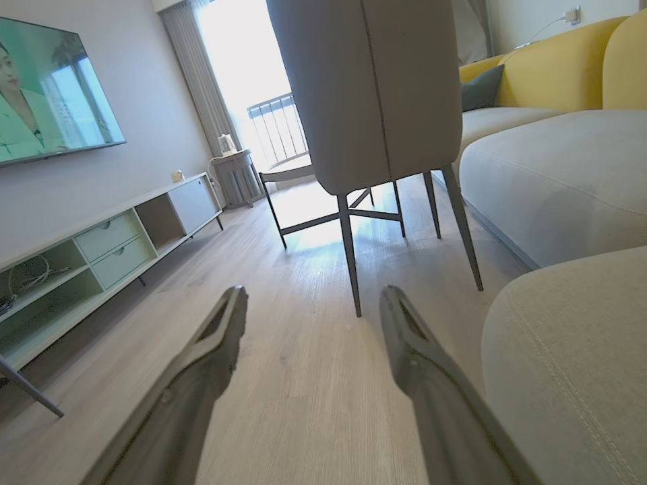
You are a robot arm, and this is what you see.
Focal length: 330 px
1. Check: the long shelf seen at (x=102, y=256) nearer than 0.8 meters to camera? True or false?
False.
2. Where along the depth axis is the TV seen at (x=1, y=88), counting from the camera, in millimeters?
1691 millimeters from the camera.
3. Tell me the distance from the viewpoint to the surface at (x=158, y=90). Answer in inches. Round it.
The depth is 127 inches.
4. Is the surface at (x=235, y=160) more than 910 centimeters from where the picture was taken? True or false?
False.
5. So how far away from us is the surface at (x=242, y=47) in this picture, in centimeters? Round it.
Around 371 centimeters.
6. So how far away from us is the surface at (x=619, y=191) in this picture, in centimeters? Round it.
It's about 62 centimeters away.
